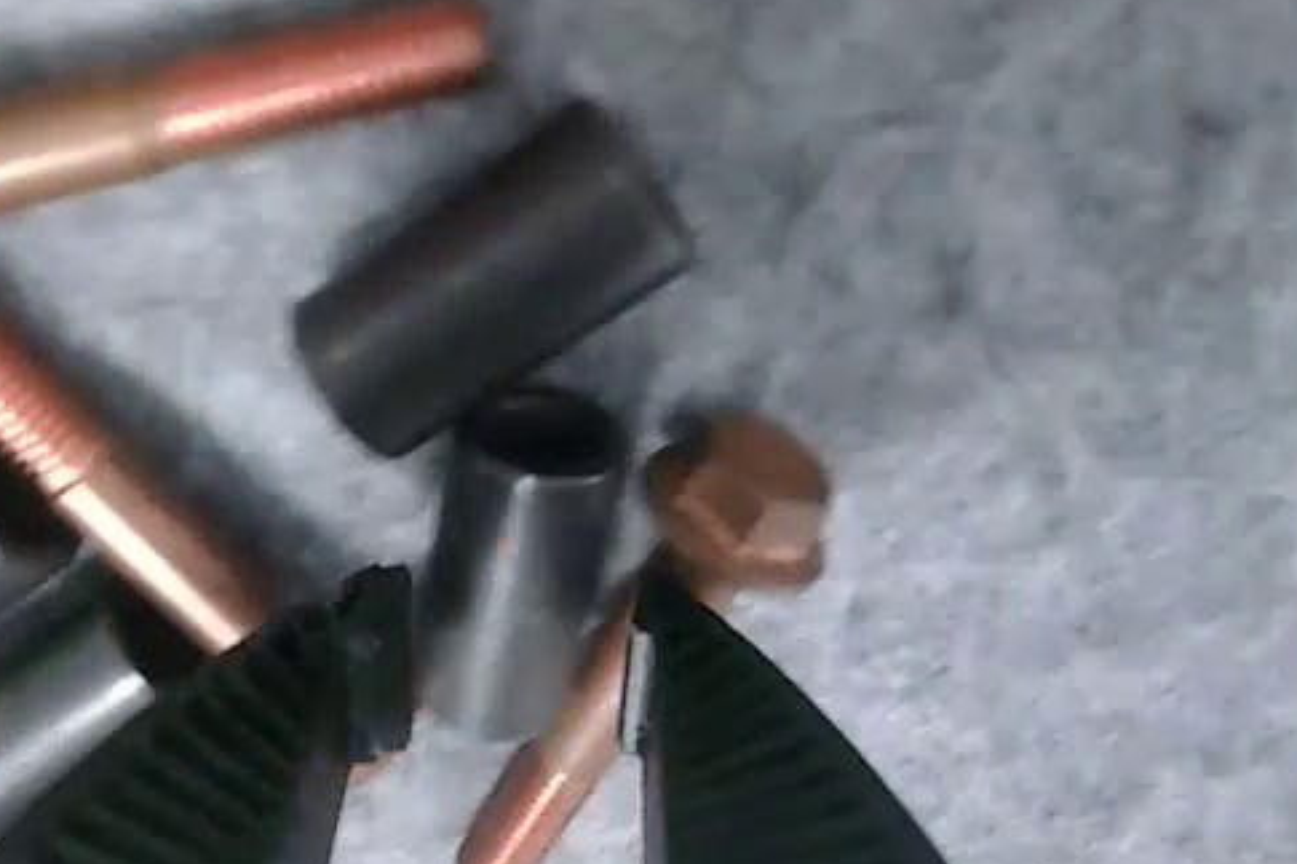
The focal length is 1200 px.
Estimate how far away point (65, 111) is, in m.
0.105
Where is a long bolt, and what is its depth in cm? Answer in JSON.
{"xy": [102, 129], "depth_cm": 10.5}
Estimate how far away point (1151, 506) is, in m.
0.135
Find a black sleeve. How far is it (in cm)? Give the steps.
Location: (490, 303)
Opposite edges: (322, 392), (650, 166)
Apparent span = √((650 - 322)² + (392 - 166)²) = 398 px
Real span ≈ 3.5 cm
Depth = focal length · real span / apparent span = 1200 · 3.5 / 398 = 10.6 cm
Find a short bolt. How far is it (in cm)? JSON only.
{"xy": [736, 498], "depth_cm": 11.8}
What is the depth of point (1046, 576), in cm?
14.0
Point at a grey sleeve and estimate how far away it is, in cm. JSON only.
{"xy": [517, 555], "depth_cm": 11.9}
